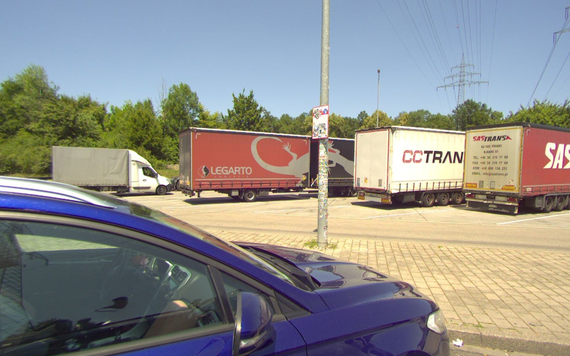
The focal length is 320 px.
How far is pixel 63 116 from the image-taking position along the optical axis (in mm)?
36993

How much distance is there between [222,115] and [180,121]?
6.94 metres

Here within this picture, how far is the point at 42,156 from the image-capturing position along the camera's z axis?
92.9 ft

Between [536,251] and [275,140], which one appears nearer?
[536,251]

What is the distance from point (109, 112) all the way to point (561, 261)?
170 ft

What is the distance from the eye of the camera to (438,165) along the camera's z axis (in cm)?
1792

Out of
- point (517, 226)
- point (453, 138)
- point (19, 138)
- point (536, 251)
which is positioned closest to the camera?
point (536, 251)

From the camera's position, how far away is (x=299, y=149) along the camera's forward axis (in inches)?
820

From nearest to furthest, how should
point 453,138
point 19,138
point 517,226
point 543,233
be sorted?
point 543,233, point 517,226, point 453,138, point 19,138

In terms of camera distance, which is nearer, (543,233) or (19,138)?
(543,233)

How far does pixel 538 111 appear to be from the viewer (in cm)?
3866

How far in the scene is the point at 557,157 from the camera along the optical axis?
16.5m

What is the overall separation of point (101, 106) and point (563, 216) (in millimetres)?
50713

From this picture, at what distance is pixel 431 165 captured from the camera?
17.6 metres

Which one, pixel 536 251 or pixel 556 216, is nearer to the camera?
pixel 536 251

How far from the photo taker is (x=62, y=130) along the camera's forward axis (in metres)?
35.7

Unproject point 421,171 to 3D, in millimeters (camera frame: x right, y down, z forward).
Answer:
(7235, -345, 17289)

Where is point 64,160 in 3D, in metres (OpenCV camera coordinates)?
(-13.89, -1.07, 20.26)

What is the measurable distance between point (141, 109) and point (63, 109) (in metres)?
8.93

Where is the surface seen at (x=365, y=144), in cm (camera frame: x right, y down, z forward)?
(423, -170, 1718)

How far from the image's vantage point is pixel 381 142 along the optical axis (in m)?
16.2

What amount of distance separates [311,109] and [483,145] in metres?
12.6

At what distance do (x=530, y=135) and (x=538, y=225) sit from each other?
5114 mm
